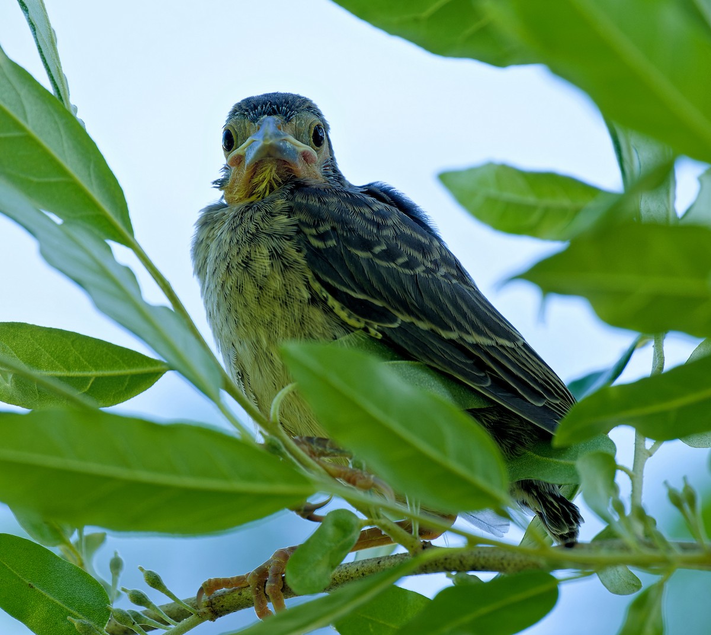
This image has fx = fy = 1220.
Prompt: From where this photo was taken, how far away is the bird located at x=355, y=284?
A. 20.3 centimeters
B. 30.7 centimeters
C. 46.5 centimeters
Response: B

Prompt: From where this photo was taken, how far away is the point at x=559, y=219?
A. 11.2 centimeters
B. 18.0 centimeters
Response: B

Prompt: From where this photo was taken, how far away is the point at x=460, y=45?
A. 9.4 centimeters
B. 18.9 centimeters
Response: B

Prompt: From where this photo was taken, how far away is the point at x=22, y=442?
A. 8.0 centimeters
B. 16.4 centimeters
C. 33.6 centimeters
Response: B

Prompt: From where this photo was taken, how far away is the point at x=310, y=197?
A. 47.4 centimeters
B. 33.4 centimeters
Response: B

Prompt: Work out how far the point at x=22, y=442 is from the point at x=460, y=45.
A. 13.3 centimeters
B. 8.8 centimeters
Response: B

